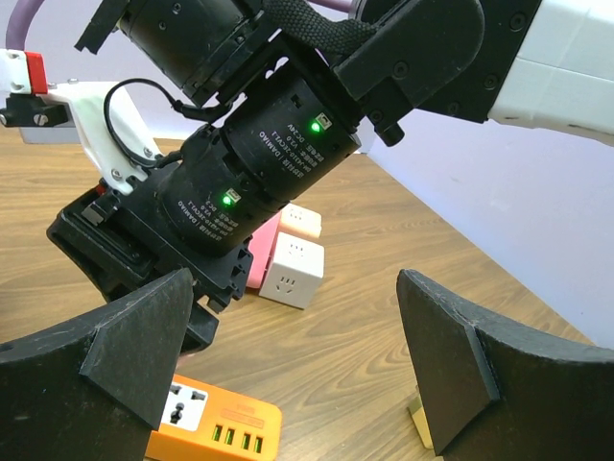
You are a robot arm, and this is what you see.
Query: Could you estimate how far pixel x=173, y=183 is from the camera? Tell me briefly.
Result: Maybe 0.195 metres.
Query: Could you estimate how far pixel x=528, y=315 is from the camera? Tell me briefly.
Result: Maybe 0.642 metres.
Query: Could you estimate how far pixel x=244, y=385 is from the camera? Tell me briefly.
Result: Maybe 0.341 metres.
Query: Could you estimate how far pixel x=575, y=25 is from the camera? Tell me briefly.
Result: Maybe 0.147 metres.
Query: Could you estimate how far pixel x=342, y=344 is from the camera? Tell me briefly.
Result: Maybe 0.428 metres.
